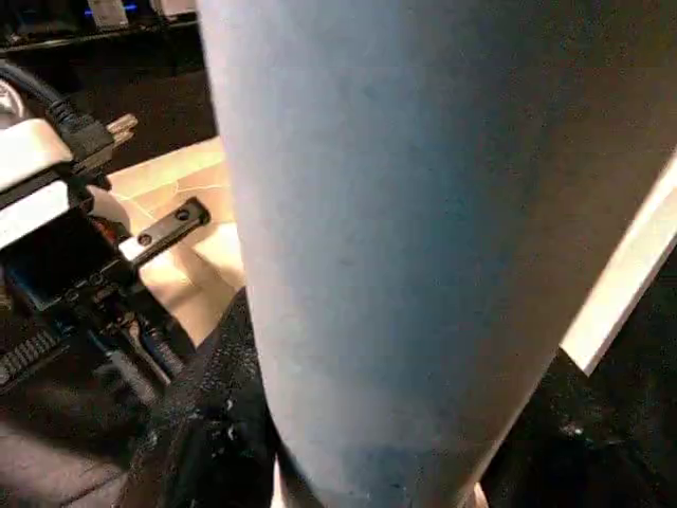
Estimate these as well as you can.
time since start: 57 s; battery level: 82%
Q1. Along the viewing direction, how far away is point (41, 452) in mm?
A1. 197

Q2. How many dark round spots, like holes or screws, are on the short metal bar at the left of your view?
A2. There are two dark round spots on the bar.

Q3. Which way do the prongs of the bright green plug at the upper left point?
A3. The plug is black; its prongs point right.

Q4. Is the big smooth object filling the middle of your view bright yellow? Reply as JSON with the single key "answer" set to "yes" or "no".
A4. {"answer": "no"}

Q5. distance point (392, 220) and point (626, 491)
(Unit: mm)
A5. 56

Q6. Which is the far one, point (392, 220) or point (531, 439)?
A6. point (531, 439)

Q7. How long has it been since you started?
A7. It has been 57 s since I started.

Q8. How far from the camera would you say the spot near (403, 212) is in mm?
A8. 43

